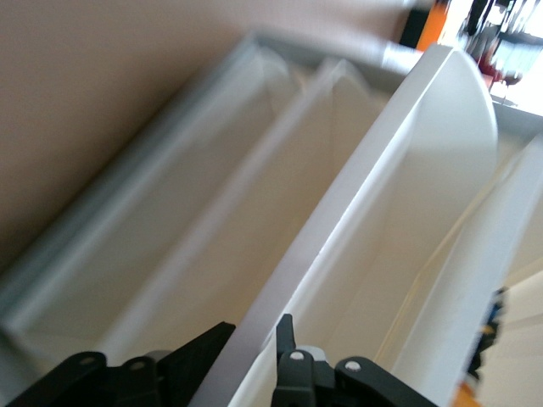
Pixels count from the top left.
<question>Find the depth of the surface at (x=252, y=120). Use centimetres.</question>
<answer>24.3 centimetres</answer>
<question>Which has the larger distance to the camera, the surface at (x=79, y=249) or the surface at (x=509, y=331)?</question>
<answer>The surface at (x=509, y=331)</answer>
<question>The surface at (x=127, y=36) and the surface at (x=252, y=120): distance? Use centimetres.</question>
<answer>9.5 centimetres</answer>
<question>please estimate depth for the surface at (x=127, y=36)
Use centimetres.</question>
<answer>18.2 centimetres</answer>
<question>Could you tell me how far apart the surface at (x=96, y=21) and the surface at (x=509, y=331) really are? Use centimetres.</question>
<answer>34.9 centimetres</answer>
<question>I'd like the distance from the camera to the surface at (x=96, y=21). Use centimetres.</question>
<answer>16.5 centimetres</answer>
